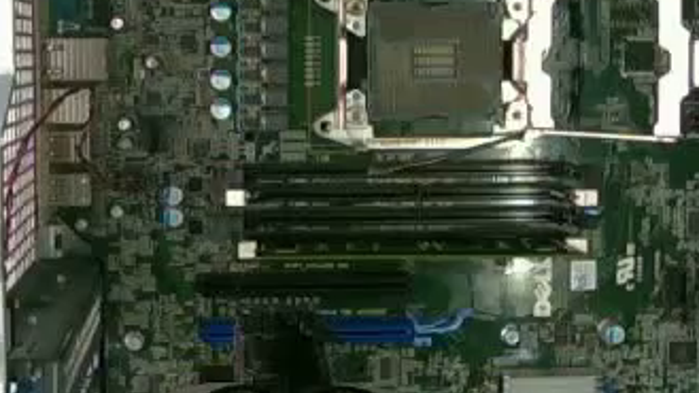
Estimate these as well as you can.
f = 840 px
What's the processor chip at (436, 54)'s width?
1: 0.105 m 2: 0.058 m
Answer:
2: 0.058 m
